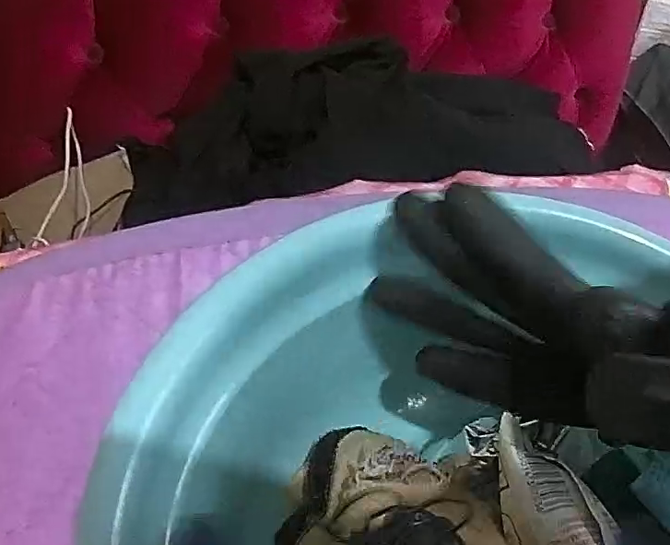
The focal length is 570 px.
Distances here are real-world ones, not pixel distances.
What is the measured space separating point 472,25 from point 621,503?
0.83 m

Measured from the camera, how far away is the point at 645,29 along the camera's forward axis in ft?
3.34

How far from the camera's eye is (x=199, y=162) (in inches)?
27.54

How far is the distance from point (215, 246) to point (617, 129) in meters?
1.15

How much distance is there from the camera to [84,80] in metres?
0.75

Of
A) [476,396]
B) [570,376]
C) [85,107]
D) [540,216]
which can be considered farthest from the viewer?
[85,107]

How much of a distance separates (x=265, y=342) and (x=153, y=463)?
0.06 meters

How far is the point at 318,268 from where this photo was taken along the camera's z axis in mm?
193

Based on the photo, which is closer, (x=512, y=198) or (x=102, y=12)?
(x=512, y=198)

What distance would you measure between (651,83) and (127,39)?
3.320ft

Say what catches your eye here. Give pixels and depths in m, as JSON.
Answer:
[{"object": "black glove", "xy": [497, 303], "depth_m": 0.177}, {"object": "paper bag", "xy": [54, 202], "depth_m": 0.677}, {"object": "light blue basin", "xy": [202, 377], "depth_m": 0.166}]

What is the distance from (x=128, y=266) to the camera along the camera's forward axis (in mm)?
300

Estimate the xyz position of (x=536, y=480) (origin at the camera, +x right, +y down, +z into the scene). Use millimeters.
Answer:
(63, 65, 162)

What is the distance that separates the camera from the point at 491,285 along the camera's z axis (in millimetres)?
176

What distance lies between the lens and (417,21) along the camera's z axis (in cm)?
81.8

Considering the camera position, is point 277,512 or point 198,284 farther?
point 198,284

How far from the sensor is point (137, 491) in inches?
5.39

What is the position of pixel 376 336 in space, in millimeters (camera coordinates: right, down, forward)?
(16, 24, 213)
